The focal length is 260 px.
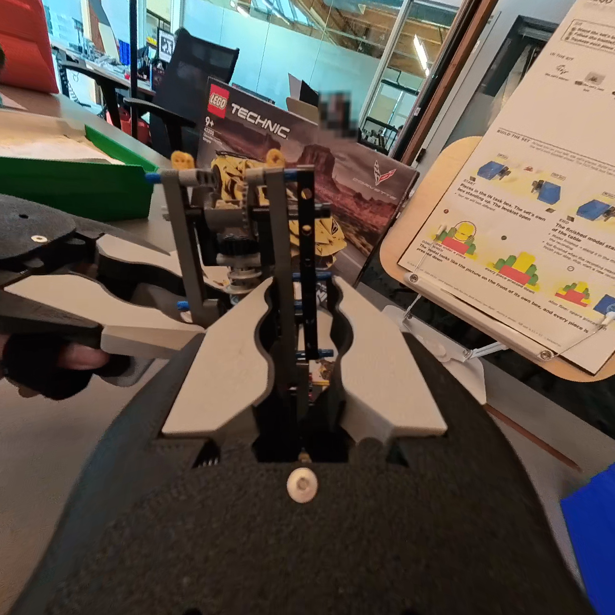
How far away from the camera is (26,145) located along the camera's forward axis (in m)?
0.398

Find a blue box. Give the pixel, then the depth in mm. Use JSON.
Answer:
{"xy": [592, 532], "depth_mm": 276}

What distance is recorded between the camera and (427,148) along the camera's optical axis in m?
3.150

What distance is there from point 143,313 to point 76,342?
29 mm

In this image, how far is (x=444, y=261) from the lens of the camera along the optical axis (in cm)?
39.0

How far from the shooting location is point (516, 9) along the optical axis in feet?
8.112

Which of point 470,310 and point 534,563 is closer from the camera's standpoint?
point 534,563

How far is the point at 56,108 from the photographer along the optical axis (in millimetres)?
863

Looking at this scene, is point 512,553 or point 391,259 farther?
point 391,259

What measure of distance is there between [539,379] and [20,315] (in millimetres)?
2745

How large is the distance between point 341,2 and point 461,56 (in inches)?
103.17

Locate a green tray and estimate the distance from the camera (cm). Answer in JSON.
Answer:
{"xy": [83, 186], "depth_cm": 39.4}

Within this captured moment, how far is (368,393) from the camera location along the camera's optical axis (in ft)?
0.236

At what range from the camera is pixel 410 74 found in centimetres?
327.9

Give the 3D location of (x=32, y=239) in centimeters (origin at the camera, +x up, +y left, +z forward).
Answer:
(3.4, 13.9, 13.1)

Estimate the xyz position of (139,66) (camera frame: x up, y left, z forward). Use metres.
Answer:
(2.852, 1.994, 3.057)

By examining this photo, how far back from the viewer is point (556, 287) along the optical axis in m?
0.344

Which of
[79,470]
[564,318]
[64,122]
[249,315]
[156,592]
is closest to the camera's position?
[156,592]

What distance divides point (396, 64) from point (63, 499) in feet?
15.194
